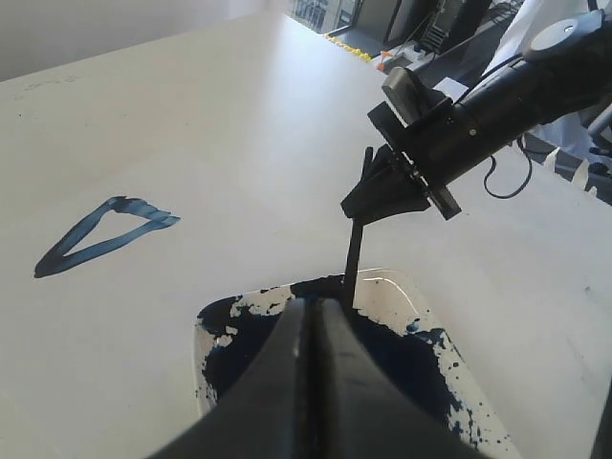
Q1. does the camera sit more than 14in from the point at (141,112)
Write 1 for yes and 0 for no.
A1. 1

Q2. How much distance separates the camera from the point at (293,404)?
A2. 2.8in

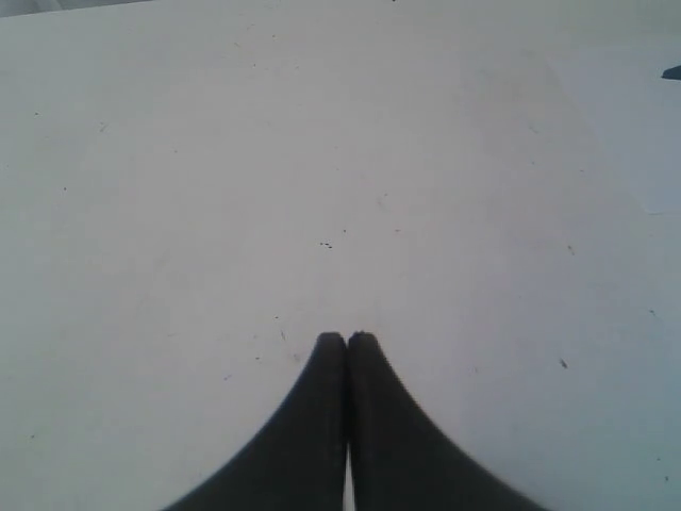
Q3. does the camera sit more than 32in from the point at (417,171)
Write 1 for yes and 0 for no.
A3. 0

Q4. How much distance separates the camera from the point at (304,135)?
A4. 15.2in

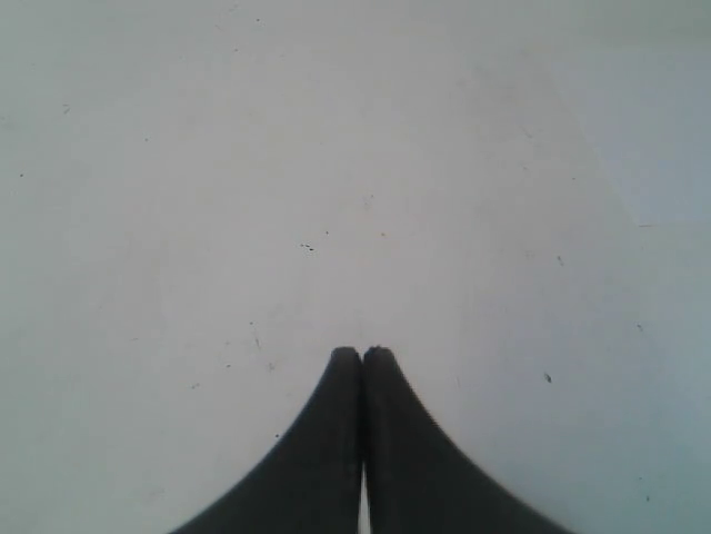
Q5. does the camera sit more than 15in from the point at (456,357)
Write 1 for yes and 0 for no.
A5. 0

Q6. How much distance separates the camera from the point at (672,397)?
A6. 9.0in

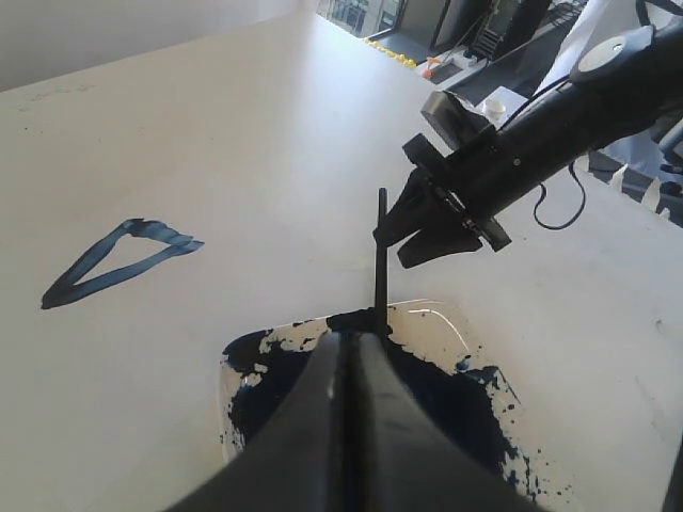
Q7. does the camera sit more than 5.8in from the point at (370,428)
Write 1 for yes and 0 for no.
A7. 0

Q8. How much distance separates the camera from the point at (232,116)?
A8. 26.1in

